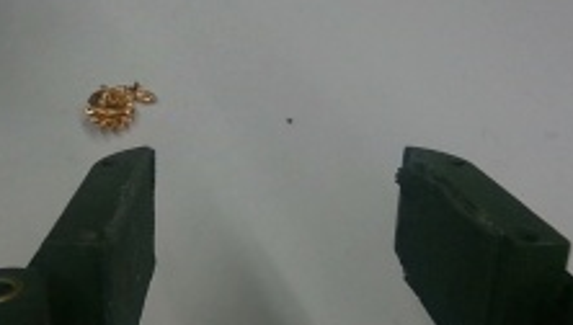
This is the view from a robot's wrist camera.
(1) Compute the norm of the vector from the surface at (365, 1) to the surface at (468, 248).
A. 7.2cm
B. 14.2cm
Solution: B.
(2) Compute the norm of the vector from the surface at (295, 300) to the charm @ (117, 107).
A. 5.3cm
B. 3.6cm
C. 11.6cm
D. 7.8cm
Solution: D.
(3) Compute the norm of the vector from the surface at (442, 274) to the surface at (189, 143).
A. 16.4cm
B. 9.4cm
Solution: B.
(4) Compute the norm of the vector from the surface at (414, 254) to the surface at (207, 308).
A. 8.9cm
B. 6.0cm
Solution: B.
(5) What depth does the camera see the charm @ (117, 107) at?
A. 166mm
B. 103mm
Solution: A.
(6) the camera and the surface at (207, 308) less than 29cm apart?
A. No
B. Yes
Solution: B.
